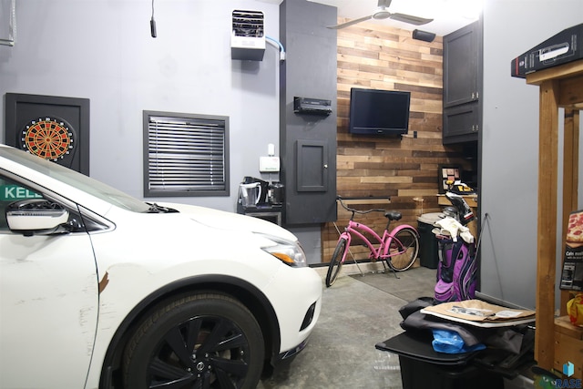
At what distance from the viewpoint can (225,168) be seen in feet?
13.0

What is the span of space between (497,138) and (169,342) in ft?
7.22

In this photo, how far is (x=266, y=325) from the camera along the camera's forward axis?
1644mm

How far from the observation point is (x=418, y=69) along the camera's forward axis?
16.4ft

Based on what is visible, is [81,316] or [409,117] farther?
[409,117]

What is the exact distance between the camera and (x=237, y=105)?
402 cm

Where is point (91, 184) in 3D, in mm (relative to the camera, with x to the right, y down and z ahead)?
(-1008, -50, 1682)

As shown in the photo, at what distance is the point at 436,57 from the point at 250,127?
320 cm

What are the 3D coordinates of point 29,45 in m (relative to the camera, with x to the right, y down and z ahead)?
(-2.58, -1.47, 3.28)

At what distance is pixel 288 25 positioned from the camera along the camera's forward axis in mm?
4000

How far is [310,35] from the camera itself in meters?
4.07

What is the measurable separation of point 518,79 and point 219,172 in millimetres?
3003

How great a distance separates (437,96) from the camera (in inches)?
203

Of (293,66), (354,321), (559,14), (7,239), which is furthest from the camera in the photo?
(293,66)

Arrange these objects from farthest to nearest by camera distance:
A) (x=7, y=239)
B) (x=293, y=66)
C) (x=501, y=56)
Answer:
(x=293, y=66)
(x=501, y=56)
(x=7, y=239)

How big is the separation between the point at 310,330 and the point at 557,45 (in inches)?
65.0

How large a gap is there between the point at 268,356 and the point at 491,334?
1084 mm

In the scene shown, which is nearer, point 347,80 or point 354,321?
point 354,321

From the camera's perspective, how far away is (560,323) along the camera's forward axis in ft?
4.44

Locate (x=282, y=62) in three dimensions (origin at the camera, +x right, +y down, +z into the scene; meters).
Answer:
(-0.11, -1.61, 4.06)

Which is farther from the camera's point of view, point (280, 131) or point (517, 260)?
point (280, 131)

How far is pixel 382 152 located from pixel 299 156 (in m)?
1.42

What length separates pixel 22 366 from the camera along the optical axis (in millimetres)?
1173
